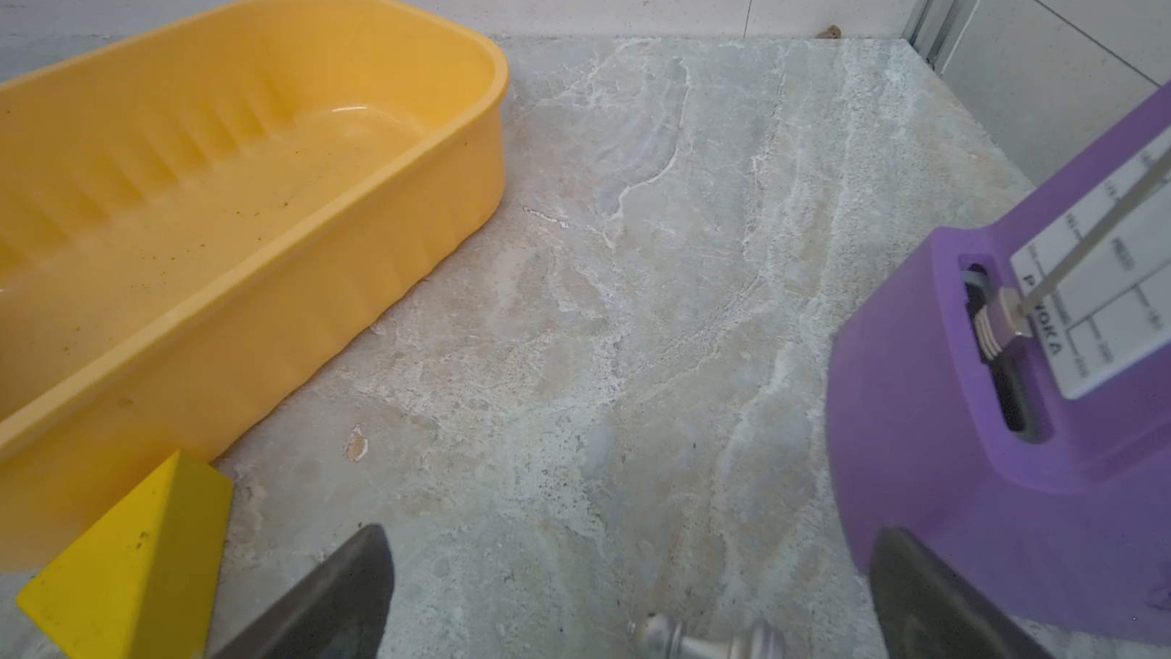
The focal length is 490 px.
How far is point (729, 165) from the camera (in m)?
0.28
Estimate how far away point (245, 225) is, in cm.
23.9
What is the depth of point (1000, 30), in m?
0.37
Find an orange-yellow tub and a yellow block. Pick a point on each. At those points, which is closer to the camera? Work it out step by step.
Orange-yellow tub: pixel (216, 186), depth ≈ 25.6 cm
Yellow block: pixel (120, 598), depth ≈ 12.6 cm
Depths: 12.6 < 25.6
Answer: yellow block
